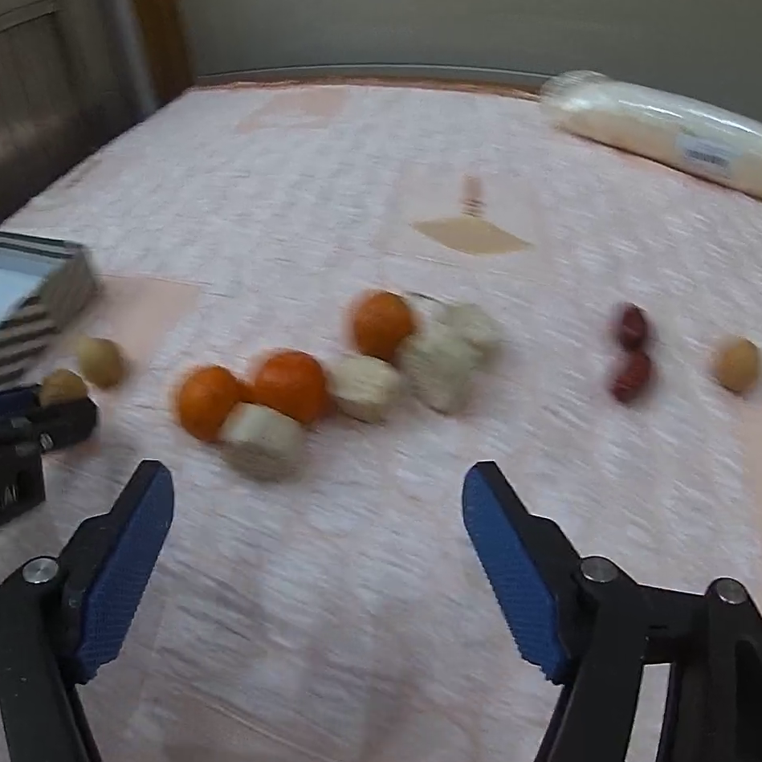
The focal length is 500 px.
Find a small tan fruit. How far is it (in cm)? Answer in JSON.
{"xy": [103, 364], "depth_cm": 22.3}
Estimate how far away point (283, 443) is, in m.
0.180
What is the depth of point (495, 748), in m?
0.104
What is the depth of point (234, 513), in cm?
18.0
